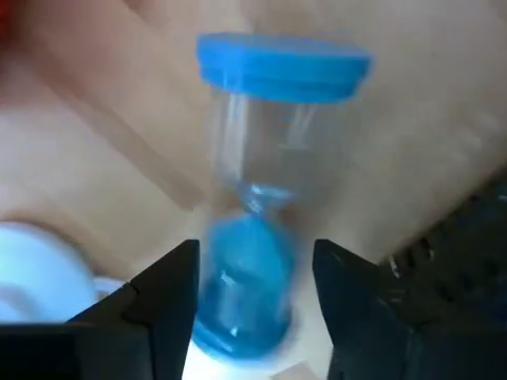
The gripper's remaining advance to be level with the sand timer seen at (260, 190) is 2 centimetres.
In the camera picture, the jaws need to travel toward the sand timer seen at (260, 190) by going up.
